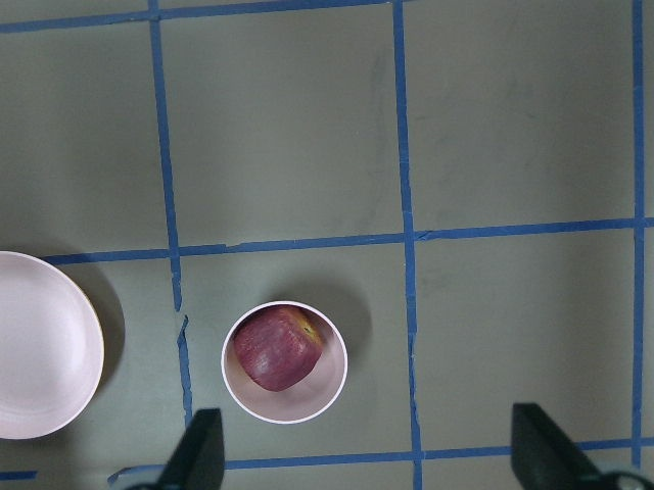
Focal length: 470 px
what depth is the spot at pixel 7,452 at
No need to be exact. 0.51 meters
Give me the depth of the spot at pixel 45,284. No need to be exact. 0.49 meters
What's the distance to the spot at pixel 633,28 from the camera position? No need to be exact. 0.46 meters
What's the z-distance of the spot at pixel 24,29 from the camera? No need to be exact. 0.47 meters
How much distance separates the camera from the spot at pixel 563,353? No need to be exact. 0.49 meters
